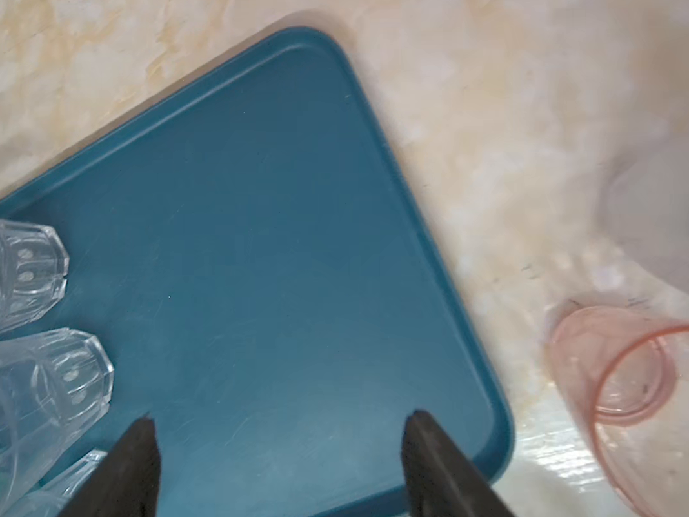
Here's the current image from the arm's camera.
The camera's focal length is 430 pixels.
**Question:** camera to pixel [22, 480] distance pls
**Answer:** I'd say 221 millimetres.

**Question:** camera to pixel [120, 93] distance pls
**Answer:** I'd say 277 millimetres.

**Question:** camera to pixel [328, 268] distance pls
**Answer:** I'd say 270 millimetres.

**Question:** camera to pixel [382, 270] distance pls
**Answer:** I'd say 267 millimetres.

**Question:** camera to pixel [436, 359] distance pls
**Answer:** I'd say 269 millimetres.

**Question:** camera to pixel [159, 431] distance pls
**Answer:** I'd say 293 millimetres.

